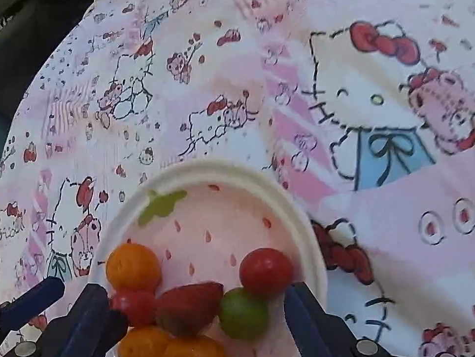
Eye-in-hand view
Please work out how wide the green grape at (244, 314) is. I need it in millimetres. 30 millimetres, roughly.
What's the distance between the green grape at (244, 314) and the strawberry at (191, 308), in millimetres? It comes to 33 millimetres.
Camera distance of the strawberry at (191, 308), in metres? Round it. I'd say 0.16 metres.
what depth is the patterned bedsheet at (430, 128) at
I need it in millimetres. Approximately 131 millimetres.
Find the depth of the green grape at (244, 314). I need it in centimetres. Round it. Its depth is about 17 centimetres.
